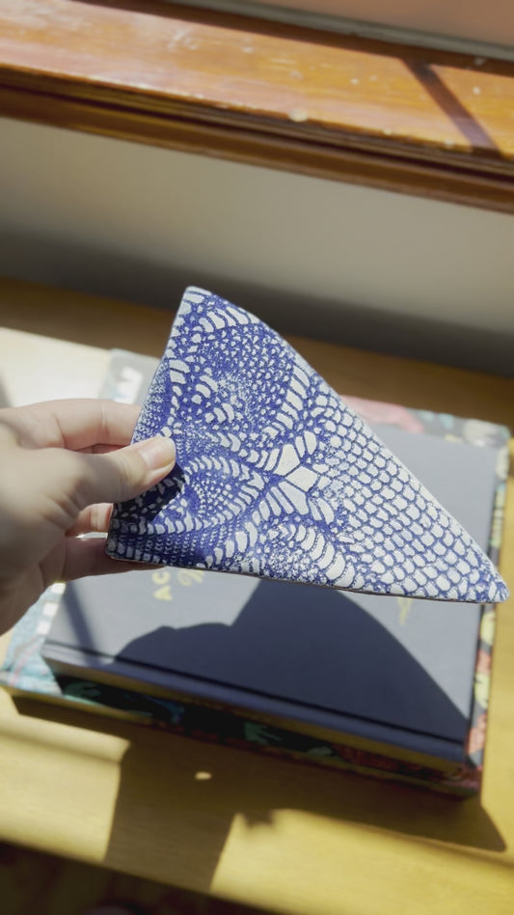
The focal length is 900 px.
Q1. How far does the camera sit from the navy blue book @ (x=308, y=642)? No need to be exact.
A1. Somewhere near 422 mm.

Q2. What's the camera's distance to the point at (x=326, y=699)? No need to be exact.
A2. That's 411 mm.

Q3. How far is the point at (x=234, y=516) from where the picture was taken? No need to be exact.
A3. Roughly 345 mm from the viewpoint.

